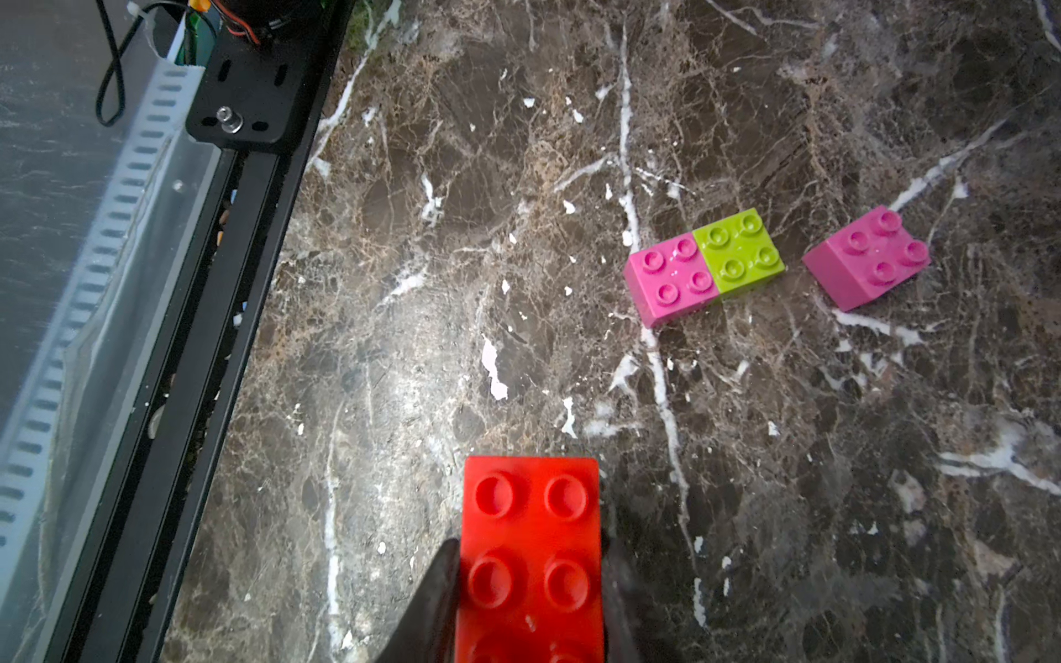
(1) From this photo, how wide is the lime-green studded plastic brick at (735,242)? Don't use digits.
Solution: three centimetres
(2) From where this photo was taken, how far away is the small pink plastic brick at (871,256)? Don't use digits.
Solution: seventeen centimetres
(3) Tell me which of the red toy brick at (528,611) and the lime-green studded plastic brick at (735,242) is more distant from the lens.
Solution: the lime-green studded plastic brick
